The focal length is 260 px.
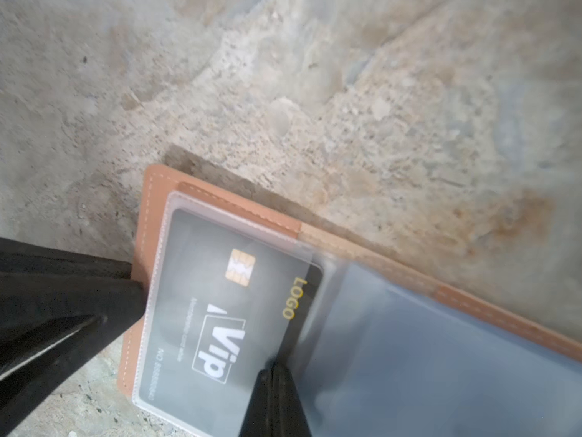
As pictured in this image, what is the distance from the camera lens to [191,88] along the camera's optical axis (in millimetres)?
94

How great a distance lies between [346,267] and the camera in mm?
87

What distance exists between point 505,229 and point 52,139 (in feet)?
0.583

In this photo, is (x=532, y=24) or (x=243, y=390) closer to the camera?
(x=532, y=24)

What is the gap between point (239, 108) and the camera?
90mm

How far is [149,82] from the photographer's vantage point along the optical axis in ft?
0.322

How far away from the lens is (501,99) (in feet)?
0.235

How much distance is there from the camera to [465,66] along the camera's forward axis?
73 millimetres

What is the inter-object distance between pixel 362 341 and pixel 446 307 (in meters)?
0.027

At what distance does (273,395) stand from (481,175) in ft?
0.267

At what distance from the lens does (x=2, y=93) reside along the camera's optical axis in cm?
12.0

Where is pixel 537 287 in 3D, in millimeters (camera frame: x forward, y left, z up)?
(74, -67, -18)

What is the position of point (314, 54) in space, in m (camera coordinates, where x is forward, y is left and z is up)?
(0.082, -0.007, 0.046)

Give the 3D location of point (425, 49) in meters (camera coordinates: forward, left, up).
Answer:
(0.075, -0.035, 0.042)

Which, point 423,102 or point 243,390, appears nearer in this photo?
point 423,102

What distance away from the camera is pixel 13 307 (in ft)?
0.207

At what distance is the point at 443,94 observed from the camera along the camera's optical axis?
2.95 inches

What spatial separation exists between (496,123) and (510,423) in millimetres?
80

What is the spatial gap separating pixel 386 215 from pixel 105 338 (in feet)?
0.352

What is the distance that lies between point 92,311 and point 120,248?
1.41 inches
